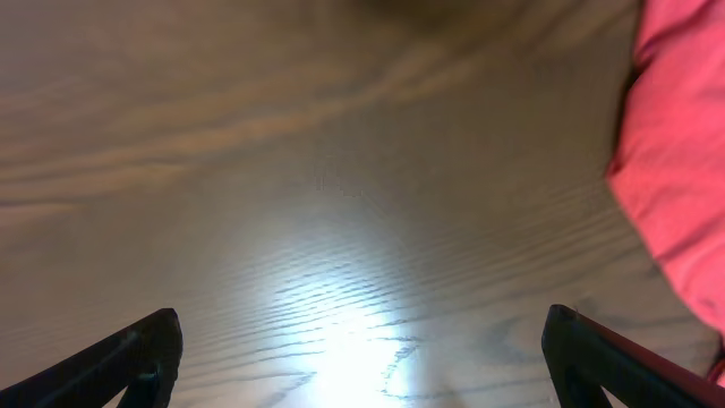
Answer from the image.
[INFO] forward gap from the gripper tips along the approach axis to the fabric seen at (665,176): 17.0 cm
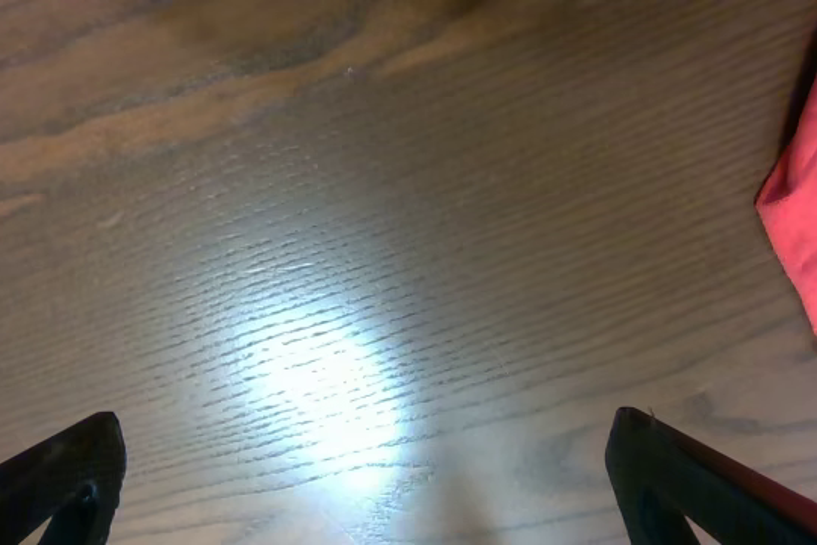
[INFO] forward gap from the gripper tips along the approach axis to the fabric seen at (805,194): 11.7 cm
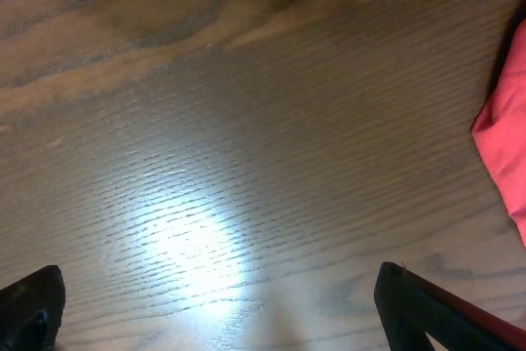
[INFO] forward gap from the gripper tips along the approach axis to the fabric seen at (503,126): 11.8 cm
